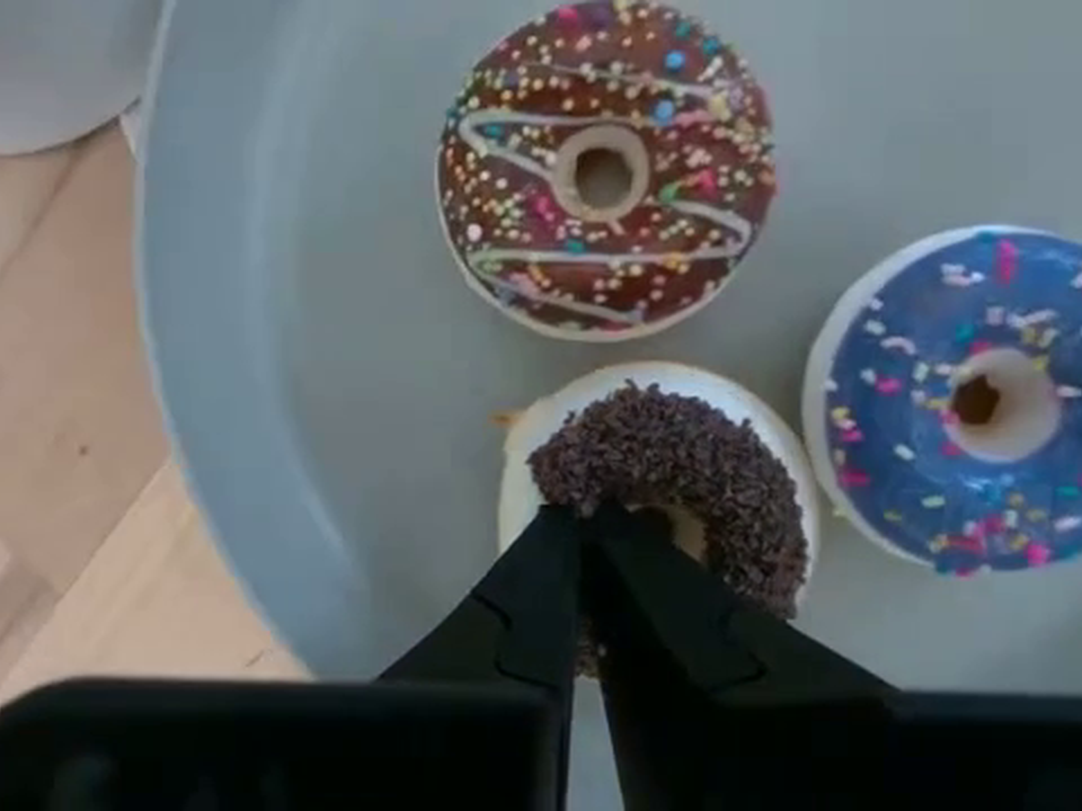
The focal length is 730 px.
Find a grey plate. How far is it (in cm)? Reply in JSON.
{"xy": [979, 111], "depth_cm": 11.3}
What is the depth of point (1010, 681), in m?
0.118
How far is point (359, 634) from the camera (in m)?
0.125
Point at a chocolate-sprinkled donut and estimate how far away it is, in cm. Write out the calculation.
Location: (605, 156)
Edge pixels: (472, 76), (734, 260)
Apparent size = sqrt((734 - 472)^2 + (260 - 76)^2) = 320 px
Physical size ≈ 4.6 cm
Distance from the camera = focal length * physical size / apparent size = 730 * 4.6 / 320 = 10.5 cm
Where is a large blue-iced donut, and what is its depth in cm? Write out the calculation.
Location: (999, 386)
Edge pixels: (999, 226), (999, 568)
Apparent size = 568 - 226 = 342 px
Physical size ≈ 4.7 cm
Distance from the camera = focal length * physical size / apparent size = 730 * 4.7 / 342 = 10.0 cm
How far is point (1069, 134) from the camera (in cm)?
11.1
